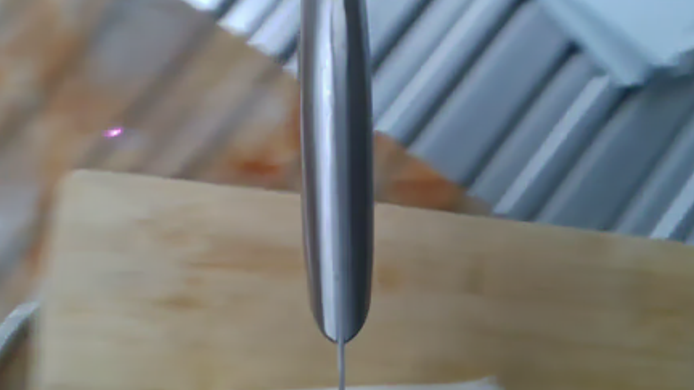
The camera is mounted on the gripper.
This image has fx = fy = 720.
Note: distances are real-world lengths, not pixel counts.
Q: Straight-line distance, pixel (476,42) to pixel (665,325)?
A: ~17.8 centimetres
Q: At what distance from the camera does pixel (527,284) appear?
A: ~36.3 centimetres
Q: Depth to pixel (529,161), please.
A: ~39.1 centimetres
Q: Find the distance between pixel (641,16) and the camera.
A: ~39.2 centimetres
